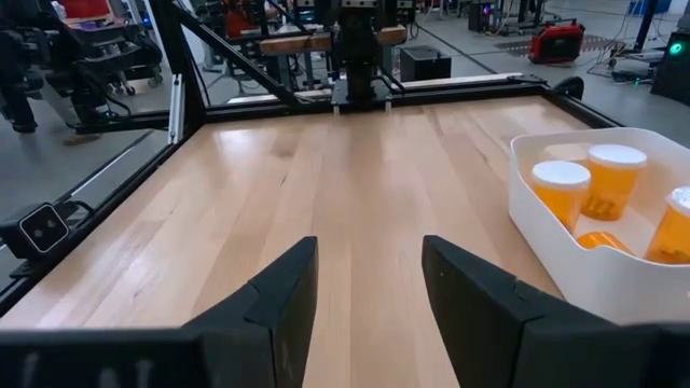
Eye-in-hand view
- viewer distance to the pale round cap at (556, 174): 308 mm
- the pale round cap at (556, 174) left-right relation to gripper: right
